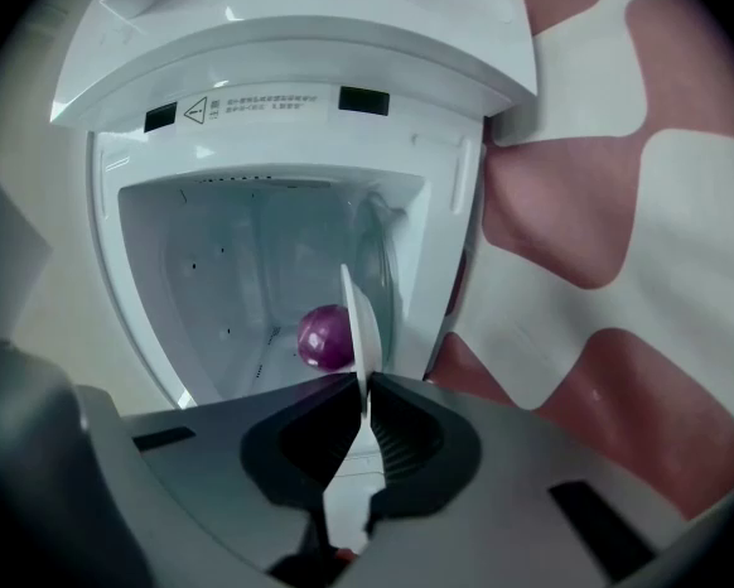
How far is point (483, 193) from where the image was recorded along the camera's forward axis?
3.89 inches

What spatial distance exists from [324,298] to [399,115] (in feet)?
1.16

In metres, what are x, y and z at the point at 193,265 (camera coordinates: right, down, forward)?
(-0.190, -0.028, 0.166)

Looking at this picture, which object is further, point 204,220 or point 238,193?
point 238,193

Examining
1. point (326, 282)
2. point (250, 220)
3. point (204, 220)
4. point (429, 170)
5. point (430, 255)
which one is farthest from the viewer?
point (326, 282)

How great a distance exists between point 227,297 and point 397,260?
0.25 metres

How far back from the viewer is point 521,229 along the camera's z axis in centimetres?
7.8

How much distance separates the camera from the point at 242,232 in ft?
0.85

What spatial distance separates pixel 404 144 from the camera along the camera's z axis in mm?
73

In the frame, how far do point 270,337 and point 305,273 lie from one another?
0.489 feet

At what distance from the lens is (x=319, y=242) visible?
33.4 cm

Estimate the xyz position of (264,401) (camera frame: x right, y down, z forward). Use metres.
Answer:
(-0.042, 0.045, 0.069)

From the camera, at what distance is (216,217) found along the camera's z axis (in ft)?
0.65

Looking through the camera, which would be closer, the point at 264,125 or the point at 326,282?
the point at 264,125

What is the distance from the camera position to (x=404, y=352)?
5.36 inches

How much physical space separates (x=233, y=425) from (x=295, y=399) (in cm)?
2.7

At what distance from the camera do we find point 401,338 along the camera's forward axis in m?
0.13

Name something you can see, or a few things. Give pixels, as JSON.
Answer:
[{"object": "eggplant", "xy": [327, 338]}, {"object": "plate", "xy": [358, 331]}]
